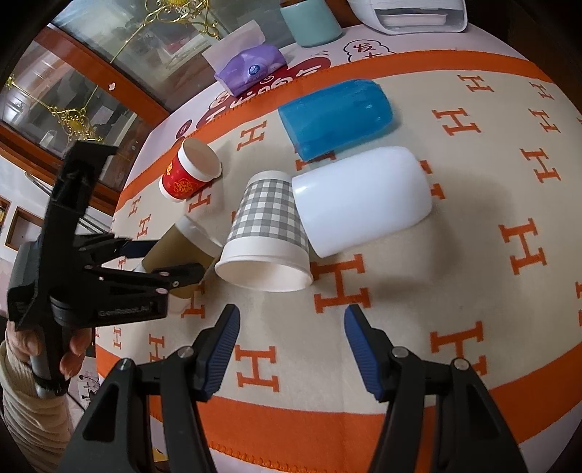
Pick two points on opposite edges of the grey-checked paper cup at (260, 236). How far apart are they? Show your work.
True span ≈ 10.1 cm
Edge pixels: (254, 175), (266, 291)
Span in the image = √((266 − 254)² + (291 − 175)²) = 117 px
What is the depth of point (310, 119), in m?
0.174
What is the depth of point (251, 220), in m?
0.150
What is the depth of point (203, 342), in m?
0.086
